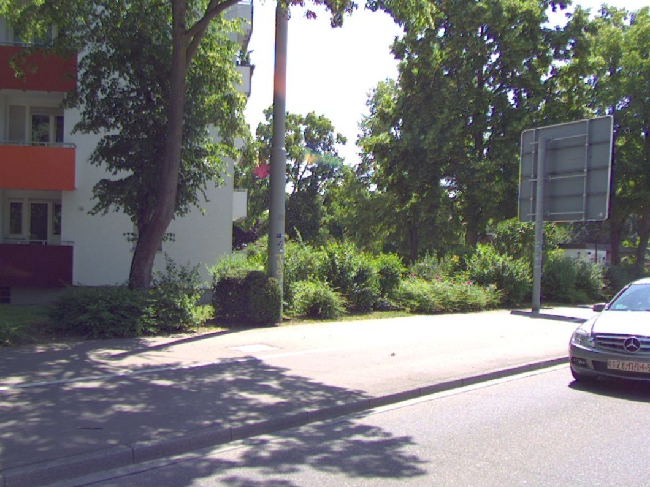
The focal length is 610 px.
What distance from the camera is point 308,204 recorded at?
165 feet

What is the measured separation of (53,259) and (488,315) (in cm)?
1193

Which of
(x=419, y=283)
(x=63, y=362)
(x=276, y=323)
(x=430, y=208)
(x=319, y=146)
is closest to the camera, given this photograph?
(x=63, y=362)

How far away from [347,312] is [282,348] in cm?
622

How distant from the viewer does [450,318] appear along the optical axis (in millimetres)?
15566

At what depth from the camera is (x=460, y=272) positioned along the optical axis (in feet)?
68.1

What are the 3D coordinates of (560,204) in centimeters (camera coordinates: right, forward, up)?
(728, 2067, 115)

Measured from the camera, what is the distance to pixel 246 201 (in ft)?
87.7

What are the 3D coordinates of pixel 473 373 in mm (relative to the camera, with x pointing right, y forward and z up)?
(1956, 8501, -1681)

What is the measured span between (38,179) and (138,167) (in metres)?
5.73

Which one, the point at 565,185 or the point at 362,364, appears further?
the point at 565,185

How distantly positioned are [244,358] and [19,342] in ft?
11.5

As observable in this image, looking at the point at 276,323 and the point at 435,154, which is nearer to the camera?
the point at 276,323

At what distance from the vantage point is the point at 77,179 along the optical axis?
16.5 m

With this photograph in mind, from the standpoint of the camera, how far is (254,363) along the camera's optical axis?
8.09m

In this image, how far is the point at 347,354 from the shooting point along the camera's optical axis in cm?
929

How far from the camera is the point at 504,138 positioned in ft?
95.2

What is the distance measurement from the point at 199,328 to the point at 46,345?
3.27 m

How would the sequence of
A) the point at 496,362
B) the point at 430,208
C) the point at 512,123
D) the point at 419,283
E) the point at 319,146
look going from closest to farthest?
1. the point at 496,362
2. the point at 419,283
3. the point at 512,123
4. the point at 430,208
5. the point at 319,146

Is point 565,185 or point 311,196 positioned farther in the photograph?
point 311,196

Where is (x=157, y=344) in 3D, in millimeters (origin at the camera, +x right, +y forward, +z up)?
(-2559, 9023, -1496)

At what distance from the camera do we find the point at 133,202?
1142cm

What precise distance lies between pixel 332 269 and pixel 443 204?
2167 cm
